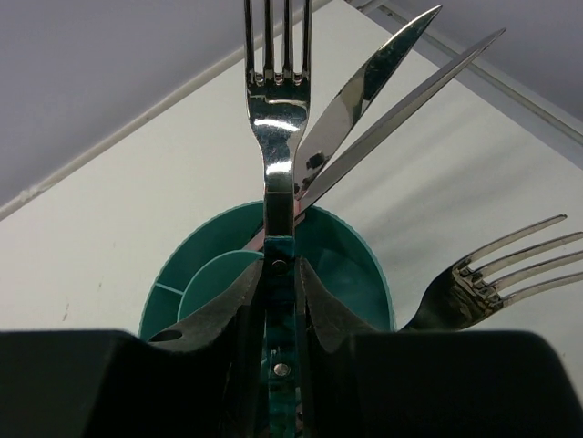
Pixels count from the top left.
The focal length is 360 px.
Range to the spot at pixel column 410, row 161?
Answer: ~315mm.
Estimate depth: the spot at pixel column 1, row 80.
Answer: ~387mm.
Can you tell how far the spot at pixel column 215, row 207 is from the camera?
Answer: ~357mm.
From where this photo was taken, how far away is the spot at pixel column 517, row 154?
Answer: ~288mm.
